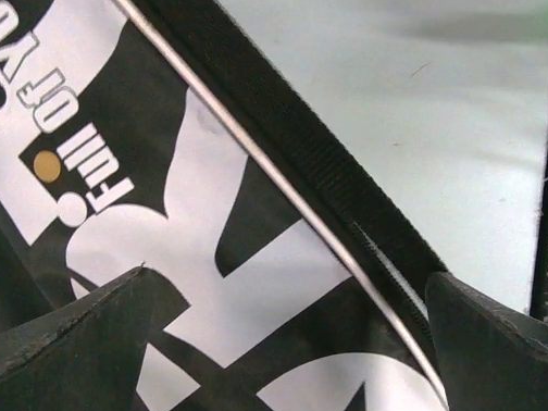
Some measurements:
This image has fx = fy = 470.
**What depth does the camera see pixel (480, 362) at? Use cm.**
approx. 10.2 cm

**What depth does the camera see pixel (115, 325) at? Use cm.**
approx. 11.9 cm

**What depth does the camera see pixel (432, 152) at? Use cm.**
approx. 27.6 cm

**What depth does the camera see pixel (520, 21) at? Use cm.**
approx. 28.5 cm

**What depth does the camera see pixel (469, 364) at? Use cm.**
approx. 10.9 cm

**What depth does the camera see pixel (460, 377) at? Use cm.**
approx. 11.4 cm

